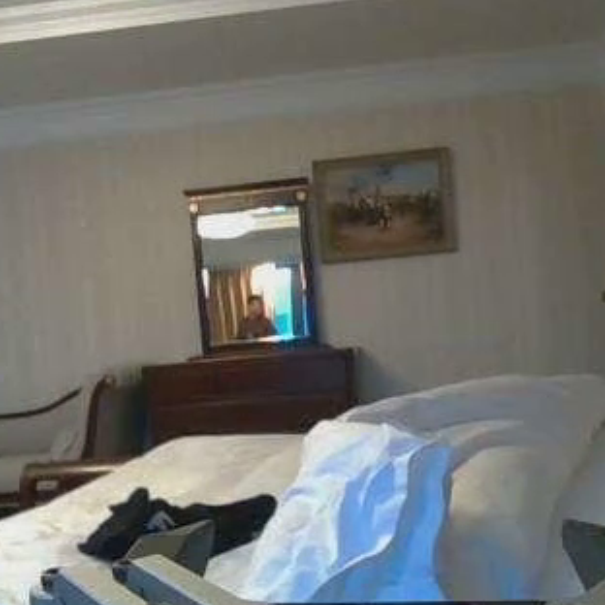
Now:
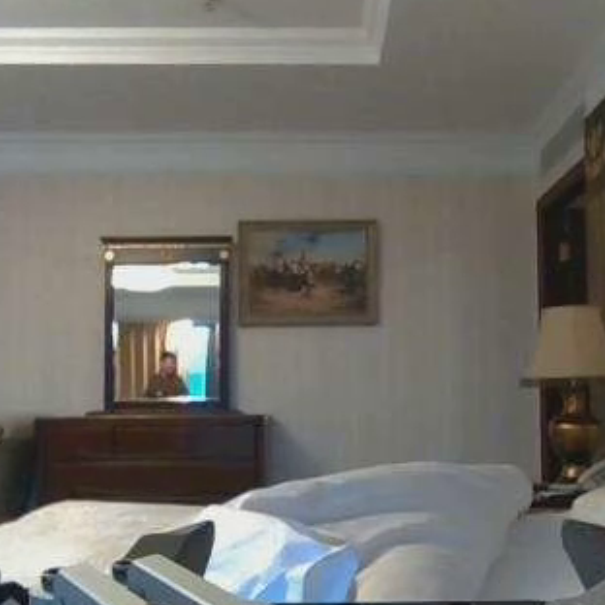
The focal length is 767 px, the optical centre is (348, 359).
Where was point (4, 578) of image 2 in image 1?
[153, 496]
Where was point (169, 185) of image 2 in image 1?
[243, 132]
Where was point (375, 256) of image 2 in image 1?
[449, 184]
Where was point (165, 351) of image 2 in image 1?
[252, 295]
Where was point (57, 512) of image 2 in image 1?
[176, 447]
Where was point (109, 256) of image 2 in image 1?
[193, 208]
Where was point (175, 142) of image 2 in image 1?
[245, 89]
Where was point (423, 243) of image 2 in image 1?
[497, 165]
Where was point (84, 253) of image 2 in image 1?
[171, 207]
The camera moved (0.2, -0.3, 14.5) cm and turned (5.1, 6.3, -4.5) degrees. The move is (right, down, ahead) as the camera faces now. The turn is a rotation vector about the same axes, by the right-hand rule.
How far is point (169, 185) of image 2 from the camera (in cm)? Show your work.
Same point in image 1: (243, 132)
Lens distortion: small
Corrected for the turn = (243, 132) rotated by (-5.1, -6.3, 4.5) degrees = (174, 190)
Shift in x = 174 − 169 = 5 px, too small to triangulate
Depth ≈ 432.3 cm
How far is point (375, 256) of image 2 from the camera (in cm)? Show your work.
Same point in image 1: (449, 184)
Lens distortion: small
Corrected for the turn = (449, 184) rotated by (-5.1, -6.3, 4.5) degrees = (374, 261)
Shift in y = 261 − 256 = 5 px, too small to triangulate
Depth ≈ 434.2 cm
